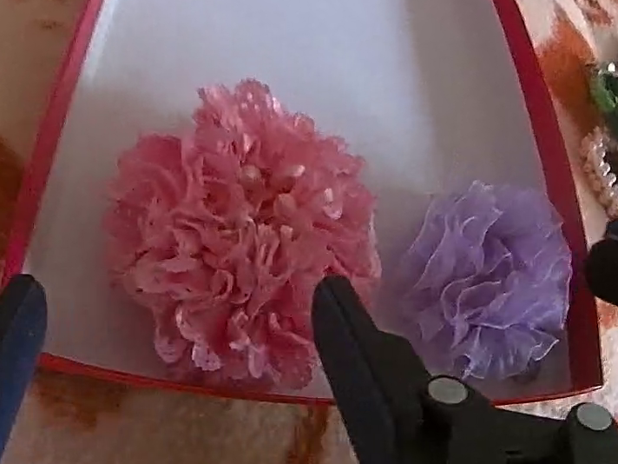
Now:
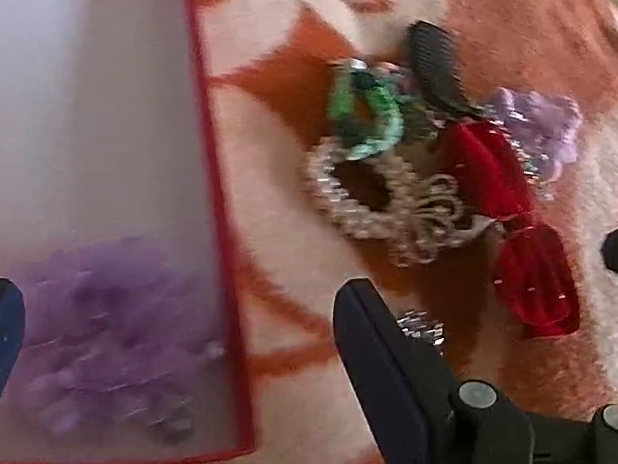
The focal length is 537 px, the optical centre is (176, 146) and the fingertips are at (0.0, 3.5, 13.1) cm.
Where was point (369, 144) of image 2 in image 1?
out of view
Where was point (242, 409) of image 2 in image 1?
[582, 353]
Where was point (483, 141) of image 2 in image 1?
out of view
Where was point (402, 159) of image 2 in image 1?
out of view
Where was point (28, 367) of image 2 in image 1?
[451, 303]
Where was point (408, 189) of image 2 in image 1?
out of view
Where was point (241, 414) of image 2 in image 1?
[579, 358]
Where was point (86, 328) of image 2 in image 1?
[494, 268]
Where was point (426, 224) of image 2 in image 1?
out of view
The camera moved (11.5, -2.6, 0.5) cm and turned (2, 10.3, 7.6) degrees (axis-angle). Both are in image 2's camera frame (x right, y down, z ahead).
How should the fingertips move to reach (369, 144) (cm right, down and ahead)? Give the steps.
Same point in image 1: out of view, so can't triangulate
Depth by eye: about 25.1 cm
Right of the camera: about 9.5 cm
Down from the camera: about -0.1 cm
Offset = (right, down, depth) - fingertips = (9.5, -0.1, 25.1) - (0.0, 3.5, 13.1) = (9.5, -3.6, 12.0) cm
Between the fingers? no
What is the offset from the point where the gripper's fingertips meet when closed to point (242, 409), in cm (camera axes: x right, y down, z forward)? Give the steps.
Same point in image 1: (582, 353)
Lens distortion: too large to triangulate
Depth by eye: about 17.1 cm
Right of the camera: about 2.3 cm
Down from the camera: about 9.2 cm
Offset = (right, down, depth) - fingertips = (2.3, 9.2, 17.1) - (0.0, 3.5, 13.1) = (2.3, 5.7, 4.0) cm
Between the fingers? no
